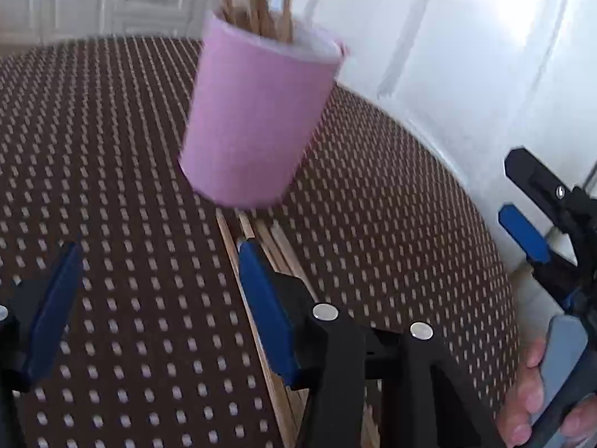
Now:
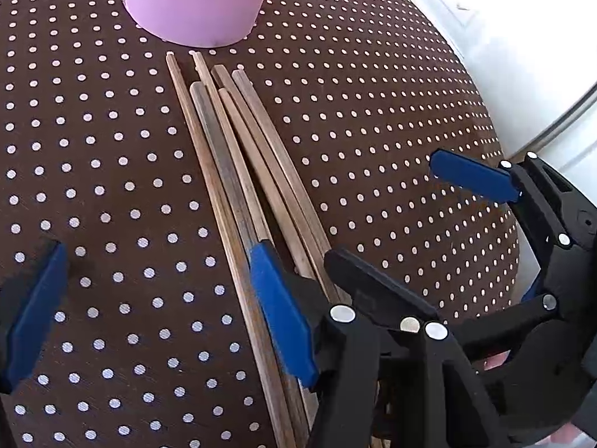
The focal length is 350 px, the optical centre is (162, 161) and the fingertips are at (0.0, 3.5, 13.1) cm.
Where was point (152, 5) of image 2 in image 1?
[206, 172]
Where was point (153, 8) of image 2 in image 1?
[206, 174]
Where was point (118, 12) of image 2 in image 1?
[176, 173]
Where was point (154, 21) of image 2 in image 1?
[206, 185]
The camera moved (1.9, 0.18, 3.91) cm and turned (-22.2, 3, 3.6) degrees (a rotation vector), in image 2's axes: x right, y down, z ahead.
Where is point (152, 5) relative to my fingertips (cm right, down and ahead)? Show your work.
Match in image 1: (206, 172)
Lens distortion: small
Corrected for the turn = (206, 172) rotated by (22.2, -3, -3.6) degrees = (186, 29)
Parallax in x = 186 - 152 = 34 px
Pixels from centre = 186 - 162 = 24 px
Depth = (focal length · move right - pixels from centre · move ahead) / parallax = (350 · 1.9 - 24 · 3.91) / 34 = (665 - 93.84) / 34 = 571.16 / 34 = 16.8 cm
Right of the camera ≈ -0.5 cm
Down from the camera ≈ -8.1 cm
Offset = (right, down, depth) - fingertips = (-0.5, -8.1, 16.8) - (0.0, 3.5, 13.1) = (-0.5, -11.6, 3.7) cm
Between the fingers? no
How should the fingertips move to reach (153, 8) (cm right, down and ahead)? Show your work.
Match in image 1: (206, 174)
Lens distortion: small
Corrected for the turn = (206, 174) rotated by (22.2, -3, -3.6) degrees = (186, 31)
Parallax in x = 186 - 153 = 33 px
Pixels from centre = 186 - 162 = 24 px
Depth = (focal length · move right - pixels from centre · move ahead) / parallax = (350 · 1.9 - 24 · 3.91) / 33 = (665 - 93.84) / 33 = 571.16 / 33 = 17.3 cm
Right of the camera ≈ -0.5 cm
Down from the camera ≈ -8.1 cm
Offset = (right, down, depth) - fingertips = (-0.5, -8.1, 17.3) - (0.0, 3.5, 13.1) = (-0.5, -11.6, 4.2) cm
Between the fingers? no
